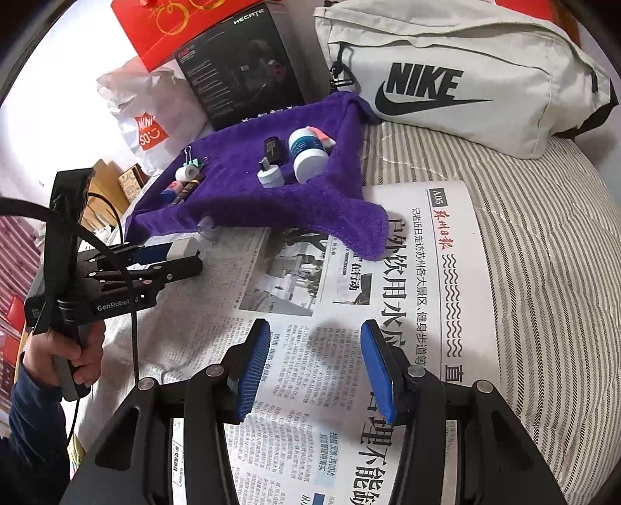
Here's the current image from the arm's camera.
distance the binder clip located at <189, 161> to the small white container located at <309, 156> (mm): 305
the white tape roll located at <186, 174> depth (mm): 313
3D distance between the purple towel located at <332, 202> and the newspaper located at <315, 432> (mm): 144
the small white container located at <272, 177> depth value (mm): 221
